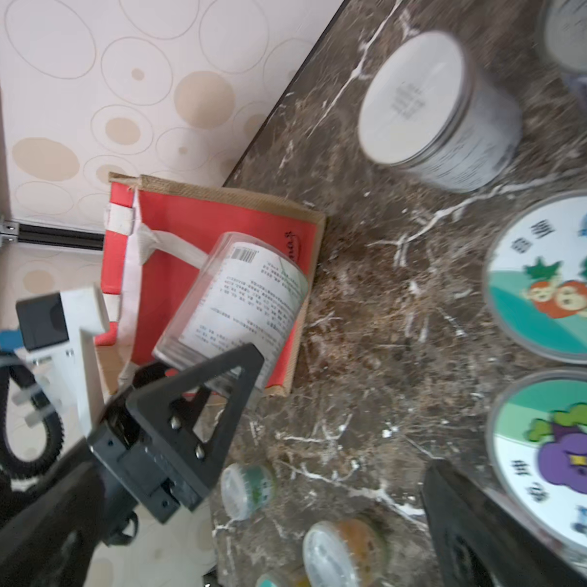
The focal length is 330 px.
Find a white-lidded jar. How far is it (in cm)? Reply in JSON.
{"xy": [439, 121], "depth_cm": 21.8}
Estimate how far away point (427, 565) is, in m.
0.309
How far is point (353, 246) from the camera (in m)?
0.401
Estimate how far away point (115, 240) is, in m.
0.485
